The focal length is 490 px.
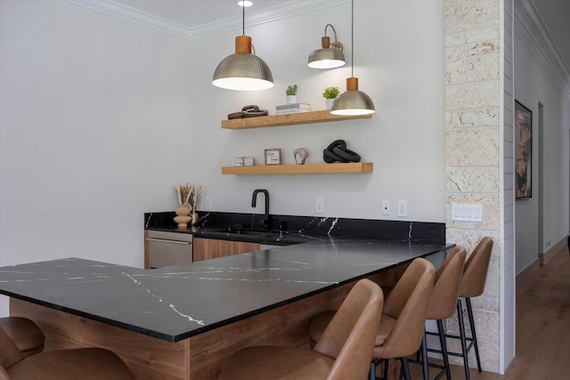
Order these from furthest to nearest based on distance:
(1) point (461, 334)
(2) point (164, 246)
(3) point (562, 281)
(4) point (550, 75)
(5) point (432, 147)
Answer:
(4) point (550, 75), (3) point (562, 281), (2) point (164, 246), (5) point (432, 147), (1) point (461, 334)

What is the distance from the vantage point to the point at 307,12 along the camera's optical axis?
418cm

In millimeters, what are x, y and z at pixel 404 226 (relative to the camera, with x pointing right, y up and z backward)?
(888, -271, -3646)

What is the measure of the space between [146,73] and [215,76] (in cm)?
218

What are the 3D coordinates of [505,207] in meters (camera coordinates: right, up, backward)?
(1.45, -0.12, -3.24)

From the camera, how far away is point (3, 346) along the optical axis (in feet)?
5.41

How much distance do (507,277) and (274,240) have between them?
163 cm

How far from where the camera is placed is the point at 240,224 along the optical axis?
15.0ft

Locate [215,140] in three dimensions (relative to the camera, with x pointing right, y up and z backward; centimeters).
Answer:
(-69, 49, -483)

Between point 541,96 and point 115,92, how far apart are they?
18.1ft

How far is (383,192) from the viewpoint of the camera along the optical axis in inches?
149

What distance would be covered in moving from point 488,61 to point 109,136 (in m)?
3.05

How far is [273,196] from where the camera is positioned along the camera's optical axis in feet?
14.5

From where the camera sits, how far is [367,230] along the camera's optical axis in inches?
151

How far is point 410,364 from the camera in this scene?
131 inches

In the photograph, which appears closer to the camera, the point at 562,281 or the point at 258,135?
the point at 258,135

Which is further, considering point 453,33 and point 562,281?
point 562,281

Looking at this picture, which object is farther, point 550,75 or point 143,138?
point 550,75

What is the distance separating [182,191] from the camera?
4836mm

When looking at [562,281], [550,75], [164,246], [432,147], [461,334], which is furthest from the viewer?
[550,75]

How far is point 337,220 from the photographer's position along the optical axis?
3996 millimetres

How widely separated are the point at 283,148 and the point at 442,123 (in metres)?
1.41

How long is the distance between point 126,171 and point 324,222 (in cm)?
183
